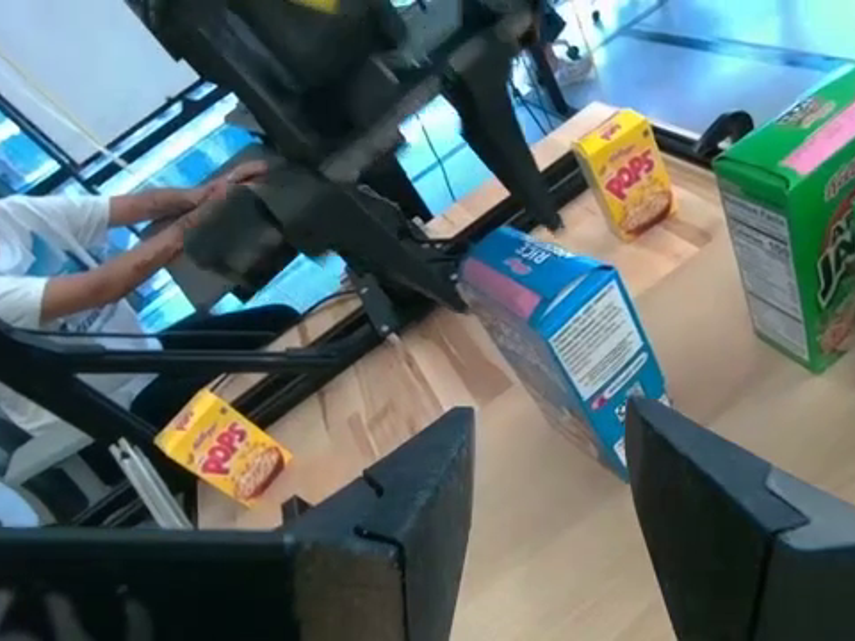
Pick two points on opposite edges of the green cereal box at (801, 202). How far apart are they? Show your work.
Real size ≈ 13.1 cm
Opposite edges: (755, 328), (853, 66)
Size in the image = √((853 − 755)² + (328 − 66)²) = 280 px
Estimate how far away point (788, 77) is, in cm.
232.5
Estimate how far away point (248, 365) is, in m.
0.693
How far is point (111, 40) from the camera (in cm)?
245.9
